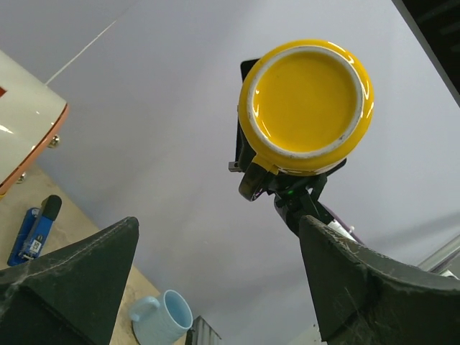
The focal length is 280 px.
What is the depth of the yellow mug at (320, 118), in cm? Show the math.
Real size ≈ 7.9 cm
Opposite edges: (239, 120), (370, 118)
Apparent size = √((370 - 239)² + (120 - 118)²) = 131 px
Distance = focal length × real size / apparent size = 280 × 7.9 / 131 = 16.9 cm
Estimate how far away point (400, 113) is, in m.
0.720
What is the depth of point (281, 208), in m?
0.410
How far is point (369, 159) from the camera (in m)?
0.742
